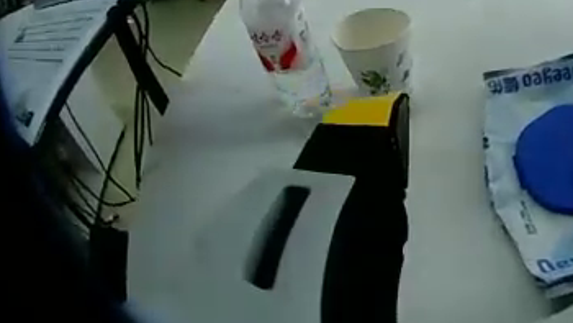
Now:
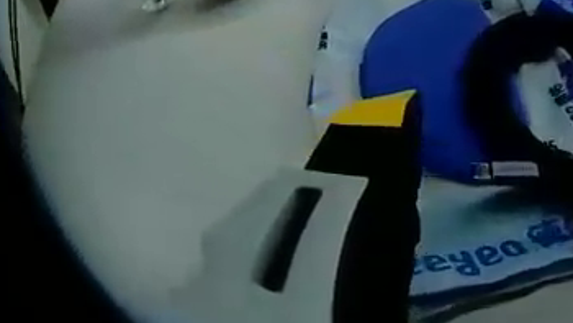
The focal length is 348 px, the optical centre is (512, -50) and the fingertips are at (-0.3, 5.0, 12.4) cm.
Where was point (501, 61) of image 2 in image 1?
out of view
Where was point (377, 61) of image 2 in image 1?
[525, 154]
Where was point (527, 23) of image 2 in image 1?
out of view
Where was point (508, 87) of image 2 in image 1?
out of view
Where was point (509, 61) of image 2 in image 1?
out of view
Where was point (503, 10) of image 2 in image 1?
out of view
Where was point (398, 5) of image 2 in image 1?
[532, 115]
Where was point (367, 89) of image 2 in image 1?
[521, 170]
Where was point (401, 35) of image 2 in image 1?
[539, 135]
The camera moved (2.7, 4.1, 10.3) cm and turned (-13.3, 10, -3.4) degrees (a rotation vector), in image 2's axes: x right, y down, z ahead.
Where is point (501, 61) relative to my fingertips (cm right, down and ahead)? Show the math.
Same point in image 1: out of view, so can't triangulate
Estimated depth ~ 16.3 cm
Right of the camera ~ -0.5 cm
Down from the camera ~ 5.4 cm
From the fingertips = (right, down, depth) - fingertips = (-0.5, 5.4, 16.3) - (-0.3, 5.0, 12.4) = (-0.2, 0.4, 3.9) cm
Would closing now pinch that exact spot? no
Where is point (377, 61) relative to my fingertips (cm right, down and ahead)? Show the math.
Same point in image 1: (525, 154)
Lens distortion: too large to triangulate
Estimated depth ~ 15.7 cm
Right of the camera ~ -6.7 cm
Down from the camera ~ 5.5 cm
From the fingertips = (right, down, depth) - fingertips = (-6.7, 5.5, 15.7) - (-0.3, 5.0, 12.4) = (-6.4, 0.5, 3.3) cm
Would closing now pinch that exact spot? no
